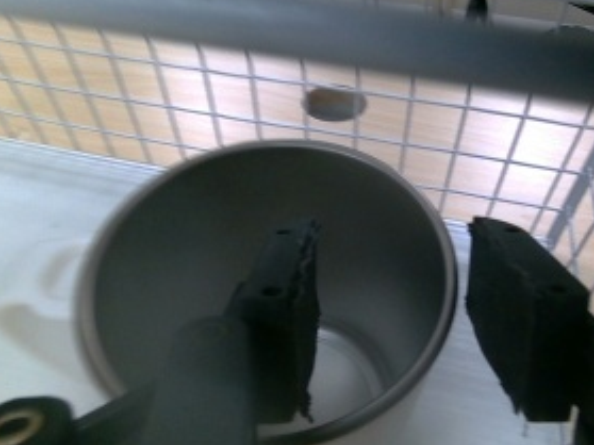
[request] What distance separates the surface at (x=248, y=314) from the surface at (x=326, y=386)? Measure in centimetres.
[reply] 12.5 centimetres
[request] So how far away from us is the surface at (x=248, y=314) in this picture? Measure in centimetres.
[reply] 7.4 centimetres
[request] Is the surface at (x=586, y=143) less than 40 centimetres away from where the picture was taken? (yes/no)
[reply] yes
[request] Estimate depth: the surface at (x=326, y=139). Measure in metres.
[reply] 0.322 metres
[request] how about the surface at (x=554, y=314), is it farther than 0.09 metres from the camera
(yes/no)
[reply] no
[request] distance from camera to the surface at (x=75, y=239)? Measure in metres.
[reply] 0.260 metres
